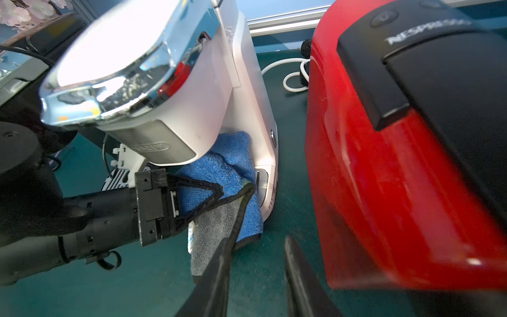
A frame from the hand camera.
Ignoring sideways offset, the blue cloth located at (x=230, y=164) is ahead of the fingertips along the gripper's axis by 158 millimeters.
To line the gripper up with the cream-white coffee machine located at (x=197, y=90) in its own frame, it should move 44 millimeters to the left and 68 millimeters up.
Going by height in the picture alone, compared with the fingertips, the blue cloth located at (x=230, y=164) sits higher.
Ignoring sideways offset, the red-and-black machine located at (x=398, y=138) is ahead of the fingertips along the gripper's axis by 11 millimeters.
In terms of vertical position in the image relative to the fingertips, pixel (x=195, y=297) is further down.
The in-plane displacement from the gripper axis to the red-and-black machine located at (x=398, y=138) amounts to 64 millimeters to the right and 59 millimeters up.
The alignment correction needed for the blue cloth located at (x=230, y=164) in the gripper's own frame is 33 millimeters to the left and 36 millimeters down.
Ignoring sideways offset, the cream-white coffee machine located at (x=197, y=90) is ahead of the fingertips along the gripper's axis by 80 millimeters.
